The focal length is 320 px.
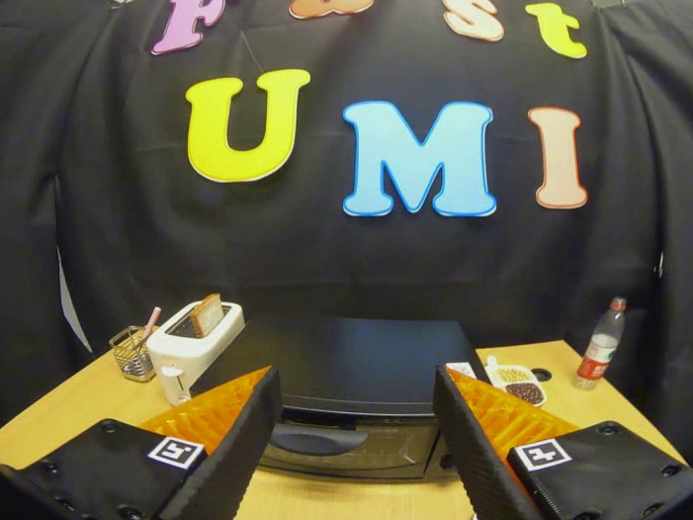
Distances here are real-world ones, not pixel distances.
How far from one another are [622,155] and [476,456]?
98.9cm

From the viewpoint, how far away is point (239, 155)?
662 millimetres

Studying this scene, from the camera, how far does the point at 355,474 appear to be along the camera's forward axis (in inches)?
12.24

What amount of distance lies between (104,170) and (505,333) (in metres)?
1.20

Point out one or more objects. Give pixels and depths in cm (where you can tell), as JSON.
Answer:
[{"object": "drink bottle", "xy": [600, 344], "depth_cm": 44.7}, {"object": "white pop-up toaster", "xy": [196, 342], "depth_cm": 41.6}, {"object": "black toaster oven", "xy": [349, 374], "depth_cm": 32.5}, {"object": "wire cup", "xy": [131, 354]}]

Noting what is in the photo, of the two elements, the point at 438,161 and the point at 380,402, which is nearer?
the point at 380,402

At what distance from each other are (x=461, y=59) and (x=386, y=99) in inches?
10.07

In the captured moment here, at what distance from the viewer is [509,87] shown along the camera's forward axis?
621 millimetres

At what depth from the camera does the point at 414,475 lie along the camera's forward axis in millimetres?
293

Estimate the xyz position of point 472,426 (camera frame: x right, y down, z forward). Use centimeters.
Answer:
(4.0, 6.5, 8.6)

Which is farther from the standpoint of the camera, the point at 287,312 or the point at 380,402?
the point at 287,312

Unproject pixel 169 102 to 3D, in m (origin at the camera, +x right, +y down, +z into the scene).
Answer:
(-0.473, -0.455, 0.632)

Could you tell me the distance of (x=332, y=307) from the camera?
2.388 feet

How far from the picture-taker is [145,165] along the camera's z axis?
661 millimetres

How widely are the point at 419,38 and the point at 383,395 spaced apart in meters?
0.88

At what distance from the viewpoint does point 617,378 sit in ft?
2.19

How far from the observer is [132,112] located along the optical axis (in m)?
0.63
